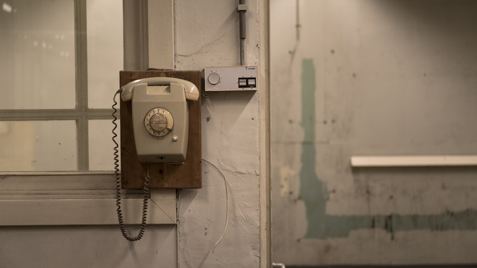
- quick q: the white cable at pixel [226, 204] under 3 m from the cam? Reply YES or NO.
= YES
- Estimate the distance that separates the white cable at pixel [226, 204] and the wooden plaque at pixel [161, 170]. In metres, please. A rough figure will do. Digits only.
= 0.2
- Please give distance of the coiled telephone cord at pixel [118, 186] from the telephone receiver earpiece at pixel [160, 82]. In metres, please. A rough figure will do. Digits only.
= 0.3
- Give me the range from the camera to the telephone receiver earpiece at pixel [160, 82]. In metres, please. A rough figure will do. Digits only.
= 1.2
